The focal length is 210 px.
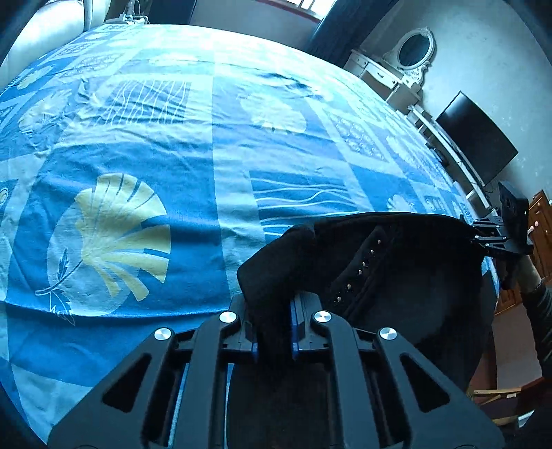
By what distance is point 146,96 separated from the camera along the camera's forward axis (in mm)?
251

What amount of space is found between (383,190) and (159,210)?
0.356m

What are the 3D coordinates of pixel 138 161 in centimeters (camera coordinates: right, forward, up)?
(-14.8, 18.8, 6.6)

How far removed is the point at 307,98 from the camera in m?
0.466

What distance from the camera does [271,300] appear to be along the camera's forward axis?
8.9 centimetres

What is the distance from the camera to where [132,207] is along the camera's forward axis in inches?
6.33

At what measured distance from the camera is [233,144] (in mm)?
257

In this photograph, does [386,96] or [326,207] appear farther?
[386,96]

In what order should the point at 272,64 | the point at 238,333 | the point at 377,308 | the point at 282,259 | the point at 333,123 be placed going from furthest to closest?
the point at 272,64 > the point at 333,123 > the point at 377,308 > the point at 282,259 > the point at 238,333

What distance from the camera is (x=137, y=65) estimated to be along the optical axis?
1.004 ft

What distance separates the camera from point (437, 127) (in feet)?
5.120

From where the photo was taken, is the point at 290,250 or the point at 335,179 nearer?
the point at 290,250

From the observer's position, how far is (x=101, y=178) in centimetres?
15.9

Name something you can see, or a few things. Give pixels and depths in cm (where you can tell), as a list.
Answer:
- bed (155, 145): 20.8 cm
- dark monitor (480, 138)
- oval mirror (414, 50)

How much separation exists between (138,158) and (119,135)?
2.24 inches

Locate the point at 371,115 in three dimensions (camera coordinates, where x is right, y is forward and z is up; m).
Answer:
(0.357, 0.663, 0.401)

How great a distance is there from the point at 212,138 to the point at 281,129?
12.7cm

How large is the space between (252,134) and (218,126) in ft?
0.162
